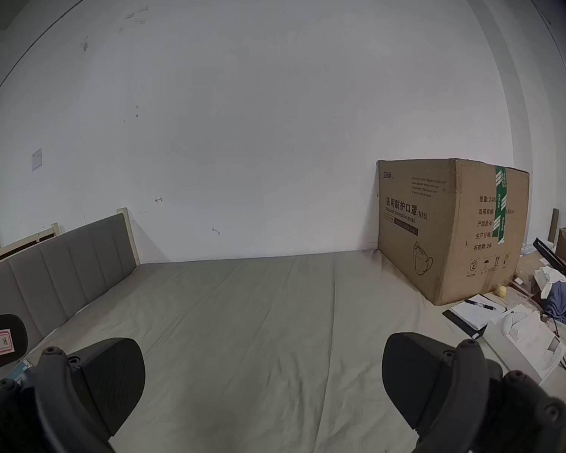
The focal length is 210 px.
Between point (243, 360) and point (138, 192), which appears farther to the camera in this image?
point (138, 192)

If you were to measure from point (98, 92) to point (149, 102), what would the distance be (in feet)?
1.636

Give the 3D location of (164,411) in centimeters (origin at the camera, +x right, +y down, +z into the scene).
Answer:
(-24.3, 39.8, 29.5)

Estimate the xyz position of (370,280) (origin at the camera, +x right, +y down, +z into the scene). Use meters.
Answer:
(0.367, 0.220, 0.829)

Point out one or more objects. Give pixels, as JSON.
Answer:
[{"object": "pen", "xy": [483, 305]}]

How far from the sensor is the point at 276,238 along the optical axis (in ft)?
3.835

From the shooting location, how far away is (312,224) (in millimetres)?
1156

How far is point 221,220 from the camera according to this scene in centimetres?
114.3

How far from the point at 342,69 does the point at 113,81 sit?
4.622 ft

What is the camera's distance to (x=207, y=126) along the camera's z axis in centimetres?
101.5

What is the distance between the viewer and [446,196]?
0.563 meters

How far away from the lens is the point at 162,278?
955 millimetres

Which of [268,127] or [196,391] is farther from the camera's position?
[268,127]

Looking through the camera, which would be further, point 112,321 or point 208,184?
point 208,184

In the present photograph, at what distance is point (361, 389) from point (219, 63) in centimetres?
146.2

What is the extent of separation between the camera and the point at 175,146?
1.033 meters

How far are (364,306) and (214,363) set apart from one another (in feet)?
1.637

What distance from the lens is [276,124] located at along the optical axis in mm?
1028
